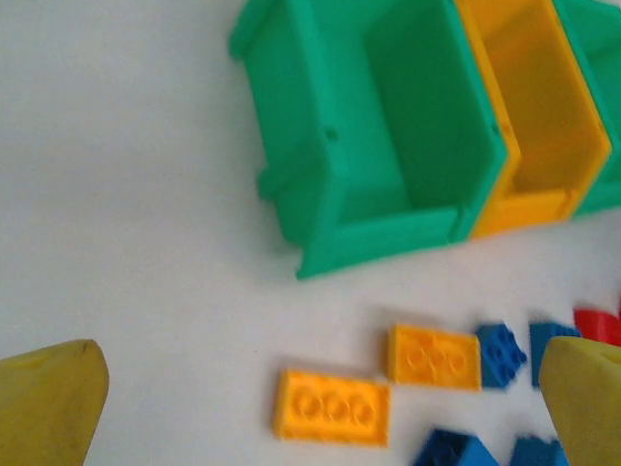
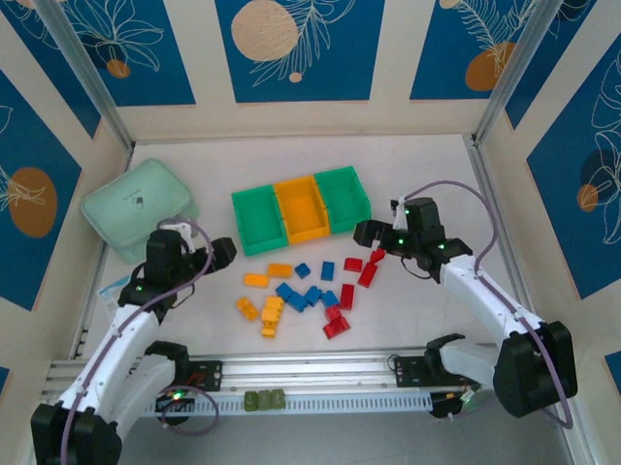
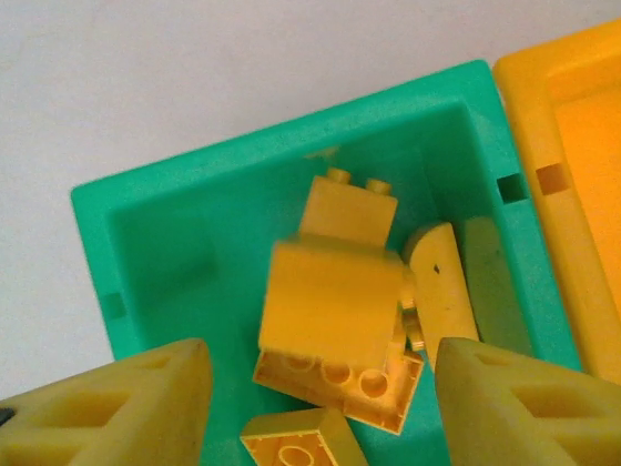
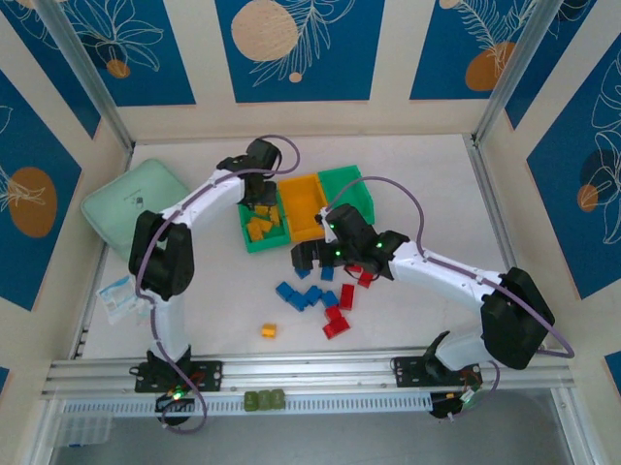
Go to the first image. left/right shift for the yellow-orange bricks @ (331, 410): Right: 0.006 m
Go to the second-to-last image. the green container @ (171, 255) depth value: 0.150 m
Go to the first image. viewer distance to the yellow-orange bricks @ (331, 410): 0.223 m
